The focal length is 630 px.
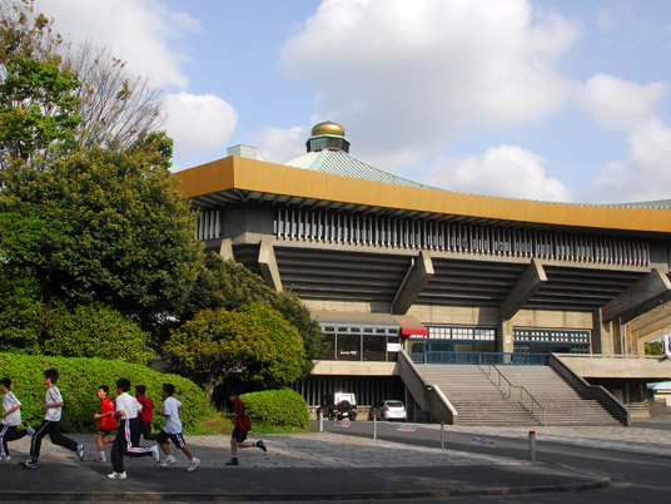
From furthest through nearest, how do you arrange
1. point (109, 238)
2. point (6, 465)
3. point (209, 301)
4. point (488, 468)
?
1. point (209, 301)
2. point (109, 238)
3. point (488, 468)
4. point (6, 465)

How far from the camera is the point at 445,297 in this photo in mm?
43978

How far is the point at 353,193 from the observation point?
3733cm

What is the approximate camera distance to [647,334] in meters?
53.9

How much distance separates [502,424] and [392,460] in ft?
60.1

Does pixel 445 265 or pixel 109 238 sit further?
pixel 445 265

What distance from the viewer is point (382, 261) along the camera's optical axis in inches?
1590

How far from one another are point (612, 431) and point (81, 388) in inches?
948

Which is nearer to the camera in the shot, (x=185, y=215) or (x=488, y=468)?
(x=488, y=468)

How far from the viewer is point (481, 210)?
3986cm

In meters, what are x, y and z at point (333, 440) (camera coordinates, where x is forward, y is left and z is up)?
(20.55, 0.06, -6.11)

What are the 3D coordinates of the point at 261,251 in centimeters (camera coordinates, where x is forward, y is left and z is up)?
(3638, 427, 4)

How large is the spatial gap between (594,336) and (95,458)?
139ft

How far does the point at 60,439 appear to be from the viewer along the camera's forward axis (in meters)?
11.4

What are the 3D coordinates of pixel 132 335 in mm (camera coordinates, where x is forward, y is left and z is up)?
(22586, 7215, -2954)

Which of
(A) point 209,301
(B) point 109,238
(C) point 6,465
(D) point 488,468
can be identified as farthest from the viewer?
(A) point 209,301

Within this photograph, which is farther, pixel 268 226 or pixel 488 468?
pixel 268 226

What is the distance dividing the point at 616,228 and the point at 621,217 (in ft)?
2.69

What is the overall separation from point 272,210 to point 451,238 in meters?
12.0

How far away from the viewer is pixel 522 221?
40.5 m

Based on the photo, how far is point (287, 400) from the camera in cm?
2370

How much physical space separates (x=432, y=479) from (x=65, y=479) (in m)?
6.76

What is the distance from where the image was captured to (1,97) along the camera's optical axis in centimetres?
2543
